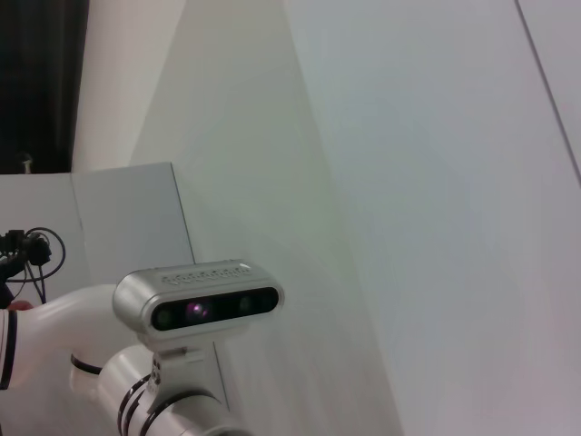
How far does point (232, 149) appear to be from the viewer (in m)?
1.61

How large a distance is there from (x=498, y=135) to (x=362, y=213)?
0.27 m

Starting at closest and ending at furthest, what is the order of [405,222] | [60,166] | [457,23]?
[457,23] → [405,222] → [60,166]

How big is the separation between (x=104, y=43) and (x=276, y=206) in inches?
79.06

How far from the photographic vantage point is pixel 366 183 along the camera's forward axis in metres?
0.76

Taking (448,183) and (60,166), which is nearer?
(448,183)

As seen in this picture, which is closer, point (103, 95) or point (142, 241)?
point (142, 241)

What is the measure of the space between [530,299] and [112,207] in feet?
5.94

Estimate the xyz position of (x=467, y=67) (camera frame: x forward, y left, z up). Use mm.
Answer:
(564, -174, 155)

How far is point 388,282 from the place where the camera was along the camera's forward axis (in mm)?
765

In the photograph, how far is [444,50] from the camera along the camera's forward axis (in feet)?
1.93

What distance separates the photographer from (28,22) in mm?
3778

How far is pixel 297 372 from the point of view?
4.520ft

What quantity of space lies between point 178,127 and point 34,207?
0.59 metres

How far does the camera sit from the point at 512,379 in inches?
23.63

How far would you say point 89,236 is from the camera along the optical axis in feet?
6.68

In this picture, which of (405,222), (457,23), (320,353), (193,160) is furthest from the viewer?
(193,160)

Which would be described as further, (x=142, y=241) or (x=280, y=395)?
(x=142, y=241)

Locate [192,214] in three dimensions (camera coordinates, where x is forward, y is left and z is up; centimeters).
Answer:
(200.8, 37.9, 1.7)

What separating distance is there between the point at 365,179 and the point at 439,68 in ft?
0.67

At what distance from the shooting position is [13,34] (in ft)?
12.85

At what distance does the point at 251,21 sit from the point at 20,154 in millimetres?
4526

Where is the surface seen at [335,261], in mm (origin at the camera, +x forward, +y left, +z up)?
(1176, -83, -90)
